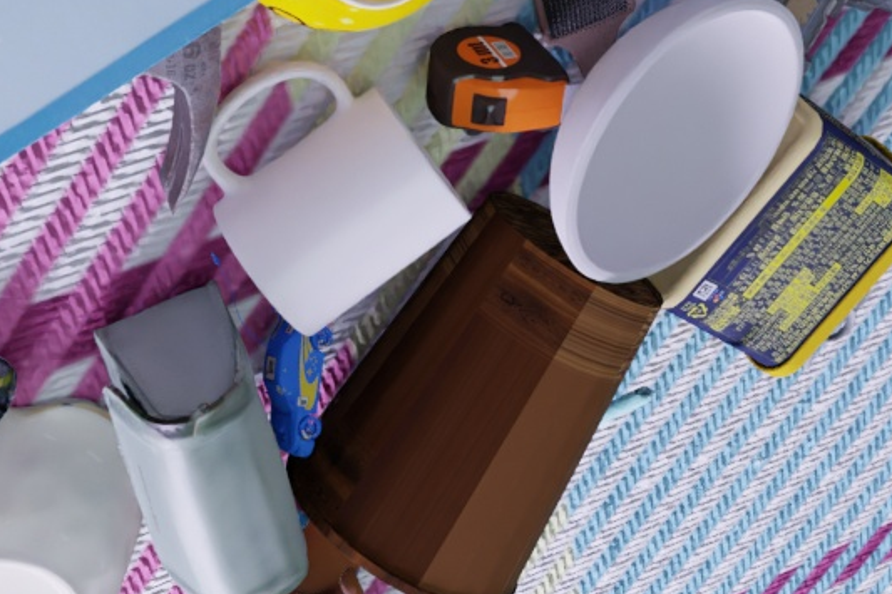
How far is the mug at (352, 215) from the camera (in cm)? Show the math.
Edge pixels: (243, 82), (390, 280)
True size ≈ 11.1 cm
Size in pixels = √((390 − 243)² + (280 − 82)²) = 247 px
Focal length ≈ 1540 px
Distance = focal length × true size ÷ size in pixels = 1540 × 11.1 ÷ 247 = 69.2 cm
